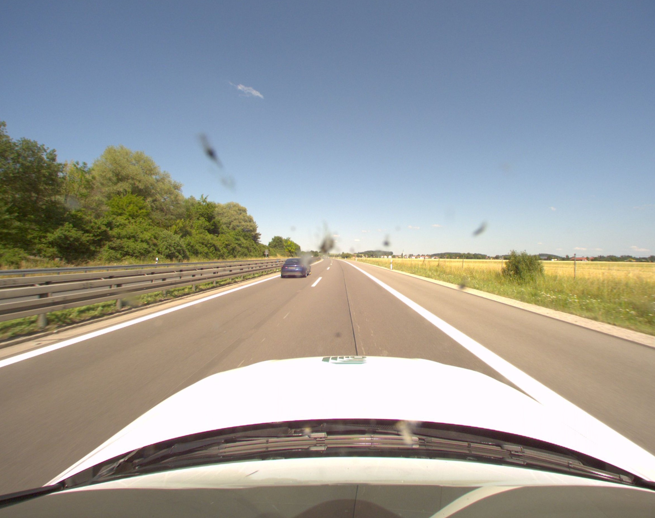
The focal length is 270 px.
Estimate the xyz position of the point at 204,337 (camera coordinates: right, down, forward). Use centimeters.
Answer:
(-236, 149, 542)

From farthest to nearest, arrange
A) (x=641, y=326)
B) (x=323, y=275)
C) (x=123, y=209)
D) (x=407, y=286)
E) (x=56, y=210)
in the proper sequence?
(x=123, y=209)
(x=56, y=210)
(x=323, y=275)
(x=407, y=286)
(x=641, y=326)

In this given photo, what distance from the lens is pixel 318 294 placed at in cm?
1093

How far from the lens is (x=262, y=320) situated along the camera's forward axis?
21.9ft

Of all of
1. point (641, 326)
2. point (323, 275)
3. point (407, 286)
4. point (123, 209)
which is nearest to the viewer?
point (641, 326)

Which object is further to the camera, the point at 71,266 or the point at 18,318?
the point at 71,266

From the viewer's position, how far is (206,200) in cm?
6119

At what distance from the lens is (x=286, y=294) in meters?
11.0

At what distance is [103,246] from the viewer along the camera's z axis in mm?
30389

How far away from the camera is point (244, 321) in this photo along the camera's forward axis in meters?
6.58

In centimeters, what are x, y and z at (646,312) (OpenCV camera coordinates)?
(820, 135, 662)

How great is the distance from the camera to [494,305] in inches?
306

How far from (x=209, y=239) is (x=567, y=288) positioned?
5377cm

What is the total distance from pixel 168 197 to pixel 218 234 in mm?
15413

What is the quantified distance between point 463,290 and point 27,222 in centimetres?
3312

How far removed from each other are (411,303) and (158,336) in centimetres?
664

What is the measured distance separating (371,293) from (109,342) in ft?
26.4

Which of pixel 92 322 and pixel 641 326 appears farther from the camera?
pixel 92 322

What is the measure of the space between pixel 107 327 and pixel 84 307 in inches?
72.2

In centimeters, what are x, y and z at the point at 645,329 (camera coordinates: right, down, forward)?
(659, 145, 534)

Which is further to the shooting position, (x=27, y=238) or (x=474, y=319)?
(x=27, y=238)

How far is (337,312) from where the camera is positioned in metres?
7.29

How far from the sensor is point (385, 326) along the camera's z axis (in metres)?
5.81
